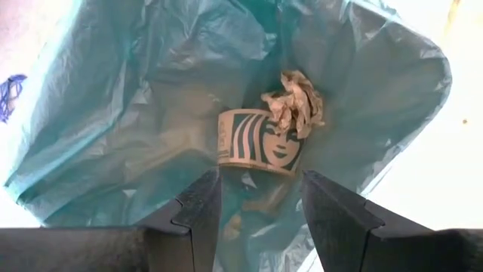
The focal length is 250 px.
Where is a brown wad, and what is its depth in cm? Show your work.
Location: (293, 102)
Edges: (281, 74), (307, 136)
Size in pixels = √((307 - 281)² + (136 - 74)²) = 67 px
Real size ≈ 6.7 cm
Distance = focal length · real size / size in pixels = 250 · 6.7 / 67 = 25.0 cm
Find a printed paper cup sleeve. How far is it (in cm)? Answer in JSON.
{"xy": [259, 143], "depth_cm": 24.9}
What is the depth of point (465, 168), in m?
0.297
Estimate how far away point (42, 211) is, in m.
0.154
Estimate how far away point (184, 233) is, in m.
0.055
